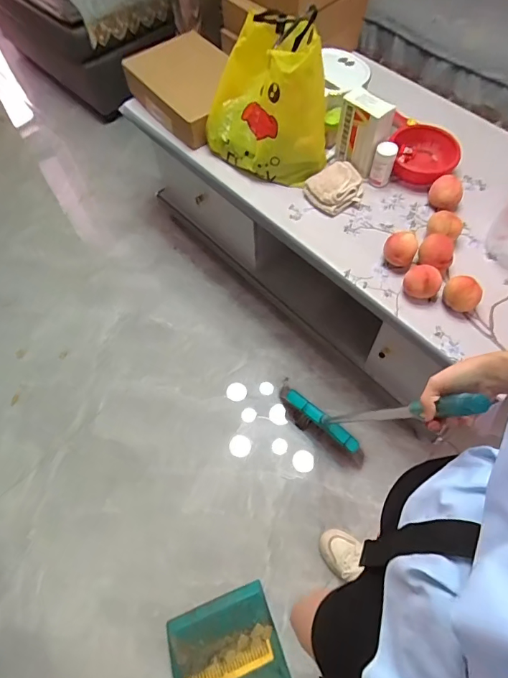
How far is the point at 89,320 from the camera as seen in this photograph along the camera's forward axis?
1.483 meters

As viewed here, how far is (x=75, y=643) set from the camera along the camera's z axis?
1047 millimetres

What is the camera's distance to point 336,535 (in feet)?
3.564

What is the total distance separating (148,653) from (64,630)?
0.725 feet

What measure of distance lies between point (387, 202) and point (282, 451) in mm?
753

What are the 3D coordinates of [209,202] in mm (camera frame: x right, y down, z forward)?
(-144, -441, 1380)

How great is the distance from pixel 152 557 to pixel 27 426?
1.774 ft

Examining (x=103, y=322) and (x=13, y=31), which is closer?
(x=103, y=322)

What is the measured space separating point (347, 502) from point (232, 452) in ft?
1.166

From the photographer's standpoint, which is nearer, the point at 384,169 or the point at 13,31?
the point at 384,169

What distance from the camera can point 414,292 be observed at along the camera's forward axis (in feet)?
2.943

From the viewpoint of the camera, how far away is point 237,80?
1037 millimetres

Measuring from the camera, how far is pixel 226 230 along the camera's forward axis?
4.572ft

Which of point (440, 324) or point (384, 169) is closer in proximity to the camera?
point (440, 324)

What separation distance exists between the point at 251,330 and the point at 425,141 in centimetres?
73.8

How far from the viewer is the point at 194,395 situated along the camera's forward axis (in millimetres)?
1352

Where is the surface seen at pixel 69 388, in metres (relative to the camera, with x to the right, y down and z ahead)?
(-0.617, 0.167, 1.412)

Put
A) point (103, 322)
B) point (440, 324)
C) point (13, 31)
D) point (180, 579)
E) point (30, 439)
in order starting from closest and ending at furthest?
point (440, 324) < point (180, 579) < point (30, 439) < point (103, 322) < point (13, 31)

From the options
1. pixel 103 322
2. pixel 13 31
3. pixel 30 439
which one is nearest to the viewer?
pixel 30 439

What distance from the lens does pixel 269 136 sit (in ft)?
3.338

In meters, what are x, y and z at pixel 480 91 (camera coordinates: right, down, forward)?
(0.846, -0.923, 1.589)

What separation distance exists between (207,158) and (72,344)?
777mm

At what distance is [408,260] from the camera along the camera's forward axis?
36.92 inches
